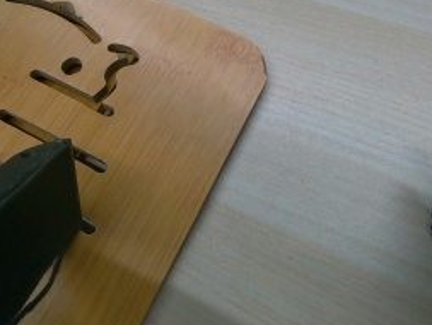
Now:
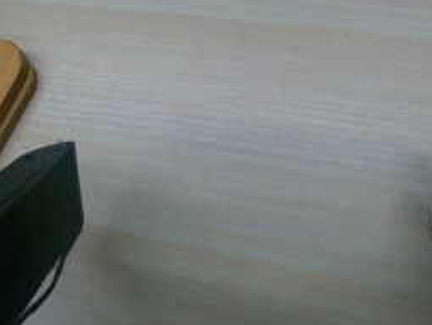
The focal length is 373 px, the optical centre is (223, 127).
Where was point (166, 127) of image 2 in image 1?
[288, 114]
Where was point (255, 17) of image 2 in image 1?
[394, 19]
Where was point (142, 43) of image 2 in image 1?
[272, 24]
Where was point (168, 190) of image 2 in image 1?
[283, 178]
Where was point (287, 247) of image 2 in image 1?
[401, 264]
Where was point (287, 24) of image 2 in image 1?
[429, 32]
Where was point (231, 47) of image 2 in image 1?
[365, 45]
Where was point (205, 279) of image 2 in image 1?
[311, 275]
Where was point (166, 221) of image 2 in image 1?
[278, 208]
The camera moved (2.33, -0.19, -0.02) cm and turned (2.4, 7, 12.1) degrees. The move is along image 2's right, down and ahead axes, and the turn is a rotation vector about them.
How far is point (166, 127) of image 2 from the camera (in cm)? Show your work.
Match in image 1: (288, 114)
Lens distortion: small
Without the rotation = (288, 114) rotated by (-2.4, -7, -12.1) degrees = (240, 121)
Parallax in x = 240 - 166 = 74 px
Pixels from centre = 240 - 223 = 17 px
Depth = (focal length * move right - pixels from centre * move ahead) / parallax = (373 * 2.33 - 17 * (-0.02)) / 74 = (869.09 - (-0.34)) / 74 = 869.43 / 74 = 11.7 cm
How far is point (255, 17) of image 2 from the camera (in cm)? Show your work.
Match in image 1: (394, 19)
Lens distortion: small
Without the rotation = (394, 19) rotated by (-2.4, -7, -12.1) degrees = (317, 13)
Parallax in x = 317 - 255 = 62 px
Pixels from centre = 317 - 223 = 94 px
Depth = (focal length * move right - pixels from centre * move ahead) / parallax = (373 * 2.33 - 94 * (-0.02)) / 62 = (869.09 - (-1.88)) / 62 = 870.97 / 62 = 14.0 cm
